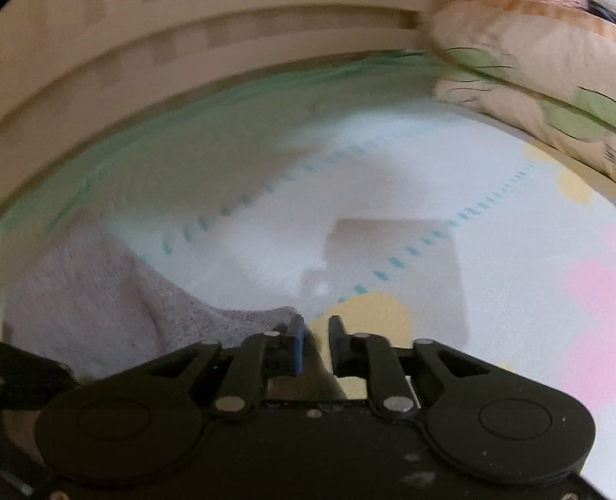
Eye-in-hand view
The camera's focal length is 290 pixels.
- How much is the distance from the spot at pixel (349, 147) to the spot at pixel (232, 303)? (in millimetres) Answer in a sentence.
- Taking depth into account, the spot at pixel (349, 147) and the spot at pixel (232, 303) are 226 mm apart.
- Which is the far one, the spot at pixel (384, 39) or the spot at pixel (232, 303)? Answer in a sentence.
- Between the spot at pixel (232, 303) and the spot at pixel (384, 39), the one that lies farther from the camera is the spot at pixel (384, 39).
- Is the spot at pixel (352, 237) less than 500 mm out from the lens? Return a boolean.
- true
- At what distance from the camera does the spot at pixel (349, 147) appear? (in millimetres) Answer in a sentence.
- Seen from the camera, the spot at pixel (349, 147) lies at a depth of 318 mm.
